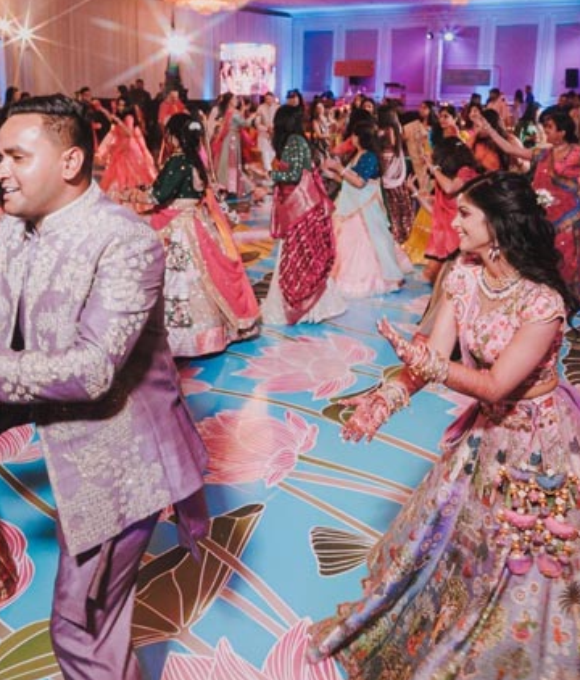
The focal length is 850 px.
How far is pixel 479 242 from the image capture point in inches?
76.2

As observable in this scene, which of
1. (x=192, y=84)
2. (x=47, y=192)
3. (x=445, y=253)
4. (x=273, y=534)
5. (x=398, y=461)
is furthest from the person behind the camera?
(x=192, y=84)

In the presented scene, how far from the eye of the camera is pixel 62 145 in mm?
1537

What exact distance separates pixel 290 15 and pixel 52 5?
781 centimetres

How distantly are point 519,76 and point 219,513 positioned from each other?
18284 millimetres

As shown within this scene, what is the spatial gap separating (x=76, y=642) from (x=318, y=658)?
88 centimetres

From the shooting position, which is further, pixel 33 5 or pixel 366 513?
pixel 33 5

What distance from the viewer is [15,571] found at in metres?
2.68

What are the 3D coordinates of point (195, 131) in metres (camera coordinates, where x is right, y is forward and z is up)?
(-0.55, 5.02, 1.21)

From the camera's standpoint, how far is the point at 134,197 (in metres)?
5.46

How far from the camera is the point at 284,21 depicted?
22920 mm

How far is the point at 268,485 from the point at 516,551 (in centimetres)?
162

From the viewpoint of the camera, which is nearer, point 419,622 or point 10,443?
point 419,622

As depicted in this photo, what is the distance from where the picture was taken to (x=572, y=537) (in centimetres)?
183

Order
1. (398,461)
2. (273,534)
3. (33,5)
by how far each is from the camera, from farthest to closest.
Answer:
(33,5) > (398,461) > (273,534)

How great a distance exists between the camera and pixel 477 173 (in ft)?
15.7

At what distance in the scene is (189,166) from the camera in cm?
499

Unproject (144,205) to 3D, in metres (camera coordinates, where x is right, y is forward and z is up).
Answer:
(-0.91, 5.36, 0.83)

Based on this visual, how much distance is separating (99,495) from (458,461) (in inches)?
36.3

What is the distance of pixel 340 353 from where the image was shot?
199 inches

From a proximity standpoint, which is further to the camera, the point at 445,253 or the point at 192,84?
the point at 192,84

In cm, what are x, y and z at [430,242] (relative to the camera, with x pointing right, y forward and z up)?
(106, 648, 73)

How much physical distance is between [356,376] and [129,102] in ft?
19.3
